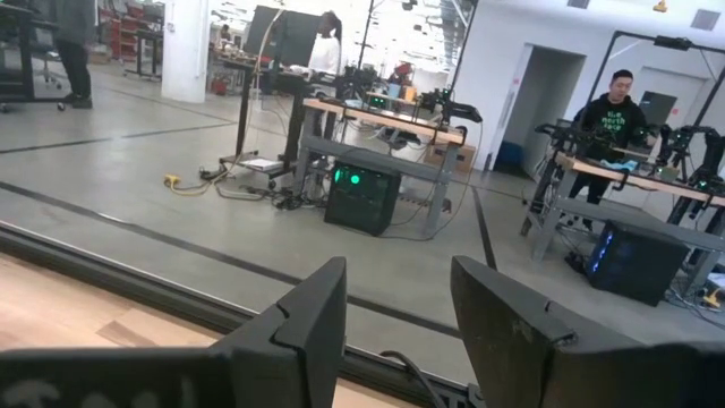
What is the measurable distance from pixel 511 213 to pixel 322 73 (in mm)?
2553

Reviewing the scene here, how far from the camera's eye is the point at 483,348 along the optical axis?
0.283 ft

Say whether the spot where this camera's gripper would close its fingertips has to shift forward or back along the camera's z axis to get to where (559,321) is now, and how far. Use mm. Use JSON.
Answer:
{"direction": "back", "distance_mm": 44}

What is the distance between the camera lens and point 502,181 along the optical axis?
5.621 meters

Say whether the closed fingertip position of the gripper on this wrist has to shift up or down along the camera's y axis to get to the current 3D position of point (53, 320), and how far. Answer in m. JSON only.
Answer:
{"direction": "down", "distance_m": 0.080}

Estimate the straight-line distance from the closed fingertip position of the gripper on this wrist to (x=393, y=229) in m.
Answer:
2.878

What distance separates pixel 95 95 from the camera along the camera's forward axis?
4943mm

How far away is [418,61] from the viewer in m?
3.997

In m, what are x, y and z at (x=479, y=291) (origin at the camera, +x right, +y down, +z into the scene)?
(0.027, 0.020, 0.087)

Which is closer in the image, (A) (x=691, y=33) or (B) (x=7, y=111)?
(B) (x=7, y=111)

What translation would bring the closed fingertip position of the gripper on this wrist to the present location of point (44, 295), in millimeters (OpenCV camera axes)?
(-305, 64, 226)

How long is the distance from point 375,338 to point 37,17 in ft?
15.478

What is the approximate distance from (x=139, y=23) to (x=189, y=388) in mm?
6826

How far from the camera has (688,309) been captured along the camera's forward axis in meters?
2.681

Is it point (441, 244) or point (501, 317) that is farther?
point (441, 244)

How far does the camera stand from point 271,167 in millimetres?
3307

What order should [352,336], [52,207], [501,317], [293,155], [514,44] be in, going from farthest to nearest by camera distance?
[514,44] > [293,155] > [52,207] > [352,336] > [501,317]

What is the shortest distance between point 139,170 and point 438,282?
8.244 ft

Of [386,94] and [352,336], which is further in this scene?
[386,94]

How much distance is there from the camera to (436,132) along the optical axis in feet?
8.803

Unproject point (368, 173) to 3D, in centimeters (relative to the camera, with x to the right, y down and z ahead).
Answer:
(3.7, -23.2, 270.7)

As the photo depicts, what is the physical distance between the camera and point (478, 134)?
19.127ft

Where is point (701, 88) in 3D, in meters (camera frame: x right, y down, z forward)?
(3.113, -1.074, 3.355)

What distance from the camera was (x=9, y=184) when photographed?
7.591 feet

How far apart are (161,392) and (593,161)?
3.321 metres

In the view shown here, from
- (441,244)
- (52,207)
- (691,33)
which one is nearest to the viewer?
(52,207)

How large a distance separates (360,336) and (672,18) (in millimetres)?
5139
